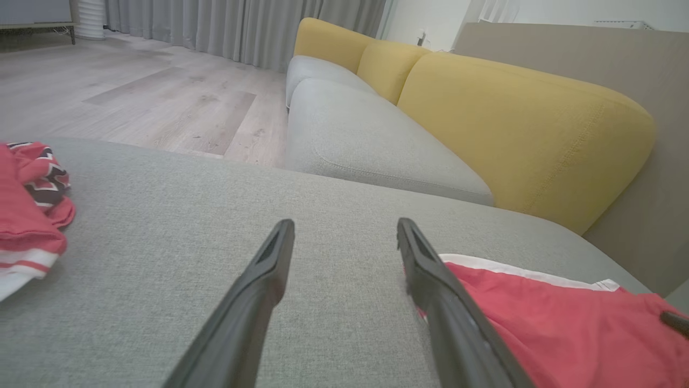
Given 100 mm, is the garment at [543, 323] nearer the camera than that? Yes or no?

no

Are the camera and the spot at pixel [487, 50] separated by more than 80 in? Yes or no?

no

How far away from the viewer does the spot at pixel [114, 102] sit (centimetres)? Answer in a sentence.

The spot at pixel [114, 102] sits 130 cm from the camera.

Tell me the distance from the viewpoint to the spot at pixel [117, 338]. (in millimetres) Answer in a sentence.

The spot at pixel [117, 338] appears at a camera distance of 161 mm.

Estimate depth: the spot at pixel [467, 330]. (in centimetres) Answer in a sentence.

The spot at pixel [467, 330] has a depth from the camera of 6 cm.

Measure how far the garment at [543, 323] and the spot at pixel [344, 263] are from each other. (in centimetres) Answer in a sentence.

Taking depth into account, the garment at [543, 323] and the spot at pixel [344, 263] are 21 cm apart.

